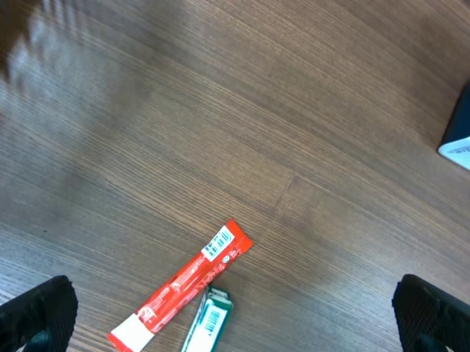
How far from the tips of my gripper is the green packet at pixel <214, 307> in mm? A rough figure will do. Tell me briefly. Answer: Around 203 millimetres to the green packet at pixel <214, 307>.
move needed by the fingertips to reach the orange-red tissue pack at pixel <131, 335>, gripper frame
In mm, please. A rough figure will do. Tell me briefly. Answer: Head 97 millimetres left, 189 millimetres down and 132 millimetres forward.
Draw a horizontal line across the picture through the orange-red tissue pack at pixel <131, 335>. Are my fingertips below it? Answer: No.
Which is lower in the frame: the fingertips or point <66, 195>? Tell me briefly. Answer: The fingertips are lower in the frame.
